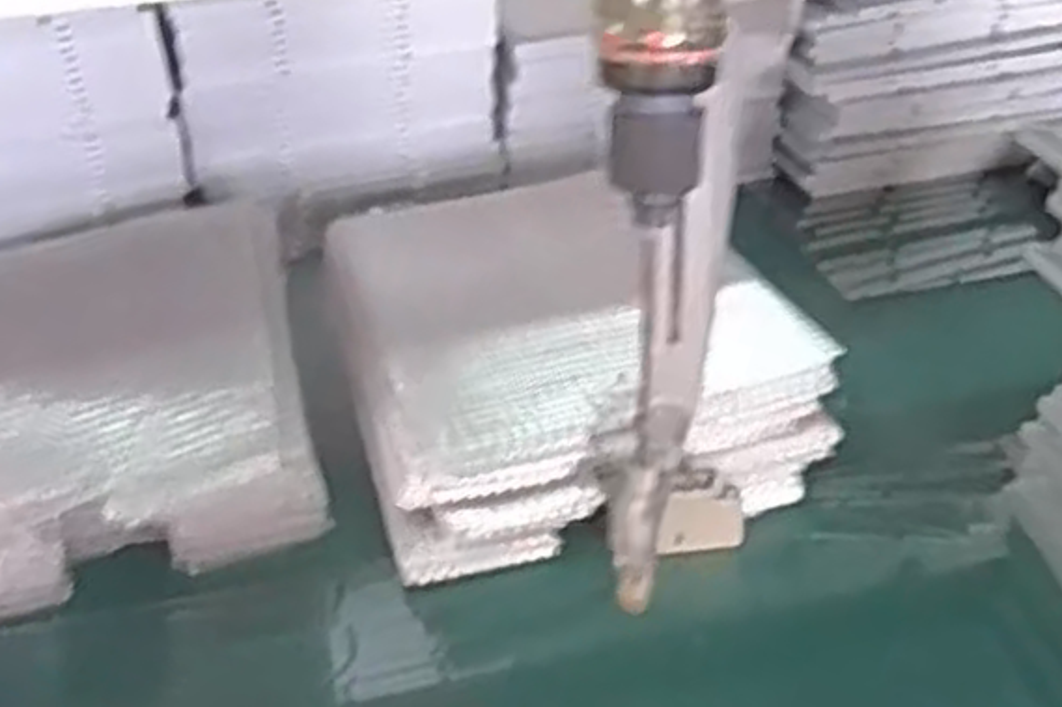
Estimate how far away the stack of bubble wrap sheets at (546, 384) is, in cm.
97.3
